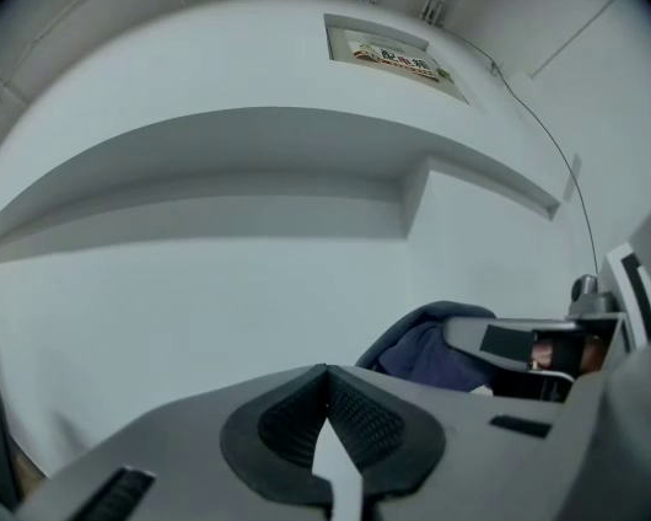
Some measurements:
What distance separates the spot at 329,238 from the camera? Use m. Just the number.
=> 0.382
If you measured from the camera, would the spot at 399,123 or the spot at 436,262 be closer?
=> spot at 399,123
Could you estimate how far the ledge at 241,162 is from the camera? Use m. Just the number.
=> 0.352
